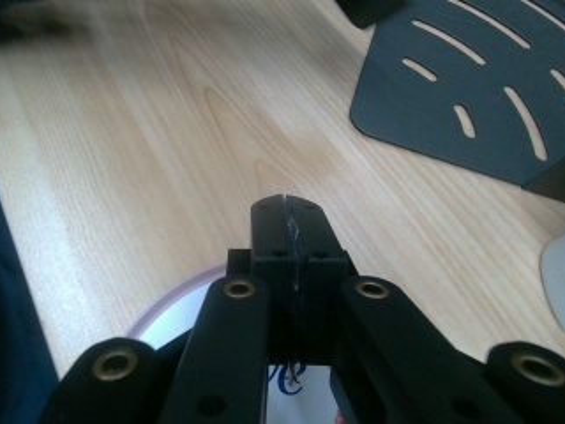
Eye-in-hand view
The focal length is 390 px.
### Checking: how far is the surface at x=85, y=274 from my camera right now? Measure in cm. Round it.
17 centimetres

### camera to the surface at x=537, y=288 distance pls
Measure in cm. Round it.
20 centimetres

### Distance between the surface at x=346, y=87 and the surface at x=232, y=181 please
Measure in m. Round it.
0.10 metres

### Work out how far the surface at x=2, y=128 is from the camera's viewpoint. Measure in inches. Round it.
8 inches

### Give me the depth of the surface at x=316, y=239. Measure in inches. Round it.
3 inches

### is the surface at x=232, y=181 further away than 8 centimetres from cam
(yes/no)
yes

